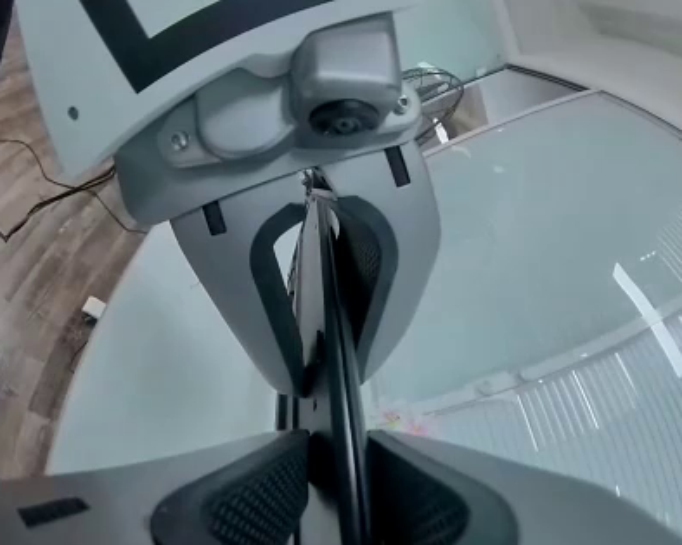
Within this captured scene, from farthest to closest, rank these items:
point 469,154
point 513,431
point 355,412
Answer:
1. point 469,154
2. point 513,431
3. point 355,412

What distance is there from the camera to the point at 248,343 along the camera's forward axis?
0.12 m

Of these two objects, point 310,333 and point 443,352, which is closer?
point 310,333

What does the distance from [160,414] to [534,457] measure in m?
0.64

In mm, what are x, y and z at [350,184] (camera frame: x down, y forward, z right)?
(-39, 112, 4)

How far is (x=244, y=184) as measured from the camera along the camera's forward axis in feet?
0.34

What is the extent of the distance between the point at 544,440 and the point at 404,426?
351 mm

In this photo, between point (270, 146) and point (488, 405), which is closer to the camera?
point (270, 146)

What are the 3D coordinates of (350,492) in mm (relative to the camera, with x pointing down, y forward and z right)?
(65, 62, 3)

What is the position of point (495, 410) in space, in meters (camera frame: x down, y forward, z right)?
(0.302, 0.487, 0.352)

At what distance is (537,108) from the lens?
0.99 m

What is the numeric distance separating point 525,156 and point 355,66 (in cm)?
114.7

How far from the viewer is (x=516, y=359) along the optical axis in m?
0.54

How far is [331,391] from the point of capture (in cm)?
8.8

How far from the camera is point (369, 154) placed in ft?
0.37

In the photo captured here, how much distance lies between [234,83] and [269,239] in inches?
2.59

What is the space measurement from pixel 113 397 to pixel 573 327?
2.655ft

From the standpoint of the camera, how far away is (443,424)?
0.53 m

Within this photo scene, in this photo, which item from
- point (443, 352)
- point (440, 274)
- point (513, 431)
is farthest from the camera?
point (440, 274)

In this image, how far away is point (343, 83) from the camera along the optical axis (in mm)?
76

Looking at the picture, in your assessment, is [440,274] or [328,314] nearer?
[328,314]

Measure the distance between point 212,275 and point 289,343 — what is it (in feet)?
0.16

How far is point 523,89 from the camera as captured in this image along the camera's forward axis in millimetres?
1305
